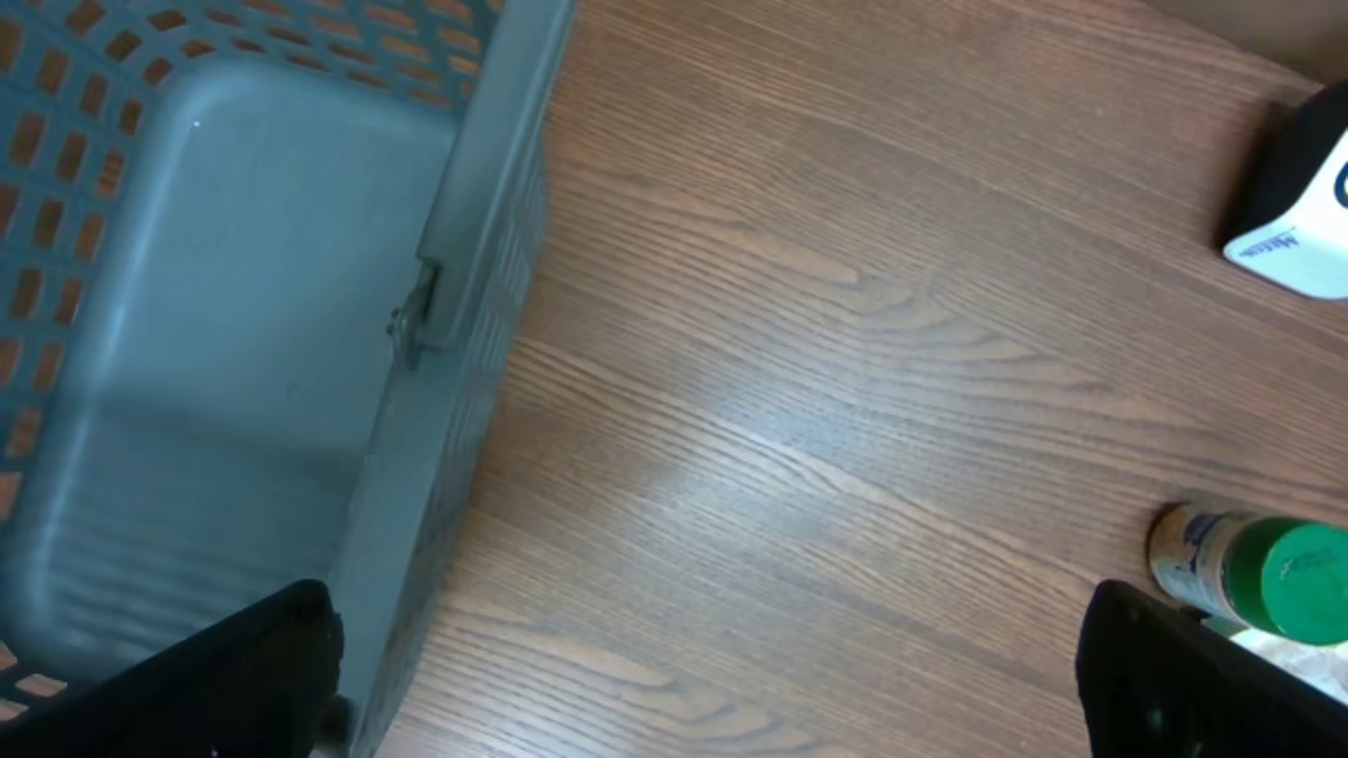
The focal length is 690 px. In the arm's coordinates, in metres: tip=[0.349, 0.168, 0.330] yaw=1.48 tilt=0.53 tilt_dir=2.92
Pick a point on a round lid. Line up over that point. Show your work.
Round lid: pixel (1290, 554)
Spot straight below the gripper: (635, 469)
Error right in the picture ~ 0.350 m
Error up in the picture ~ -0.038 m
Picture right, in the arm's axes = (cos(yaw), sin(yaw)) = (cos(1.48), sin(1.48)) = (0.091, 0.996)
Picture up, in the arm's axes = (-sin(yaw), cos(yaw)) = (-0.996, 0.091)
Move = error right * picture right + error up * picture up = 0.350 * (0.091, 0.996) + (-0.038) * (-0.996, 0.091) = (0.070, 0.345) m
Target = tip + move = (0.349, 0.168) + (0.070, 0.345) = (0.419, 0.513) m
Length of the move = sqrt(0.070**2 + 0.345**2) = 0.352 m
Lined up to begin with (within 0.02 m)? 0.352 >= 0.02, so no
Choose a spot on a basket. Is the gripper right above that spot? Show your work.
Basket: pixel (274, 192)
Spot straight below the gripper: (635, 469)
Error right in the picture ~ -0.219 m
Error up in the picture ~ 0.164 m
Picture right, in the arm's axes = (cos(yaw), sin(yaw)) = (cos(1.48), sin(1.48)) = (0.091, 0.996)
Picture up, in the arm's axes = (-sin(yaw), cos(yaw)) = (-0.996, 0.091)
Move = error right * picture right + error up * picture up = -0.219 * (0.091, 0.996) + 0.164 * (-0.996, 0.091) = (-0.183, -0.203) m
Target = tip + move = (0.349, 0.168) + (-0.183, -0.203) = (0.166, -0.035) m
Length of the move = sqrt((-0.183)**2 + (-0.203)**2) = 0.273 m
Lined up (within 0.02 m)? 0.273 >= 0.02, so no
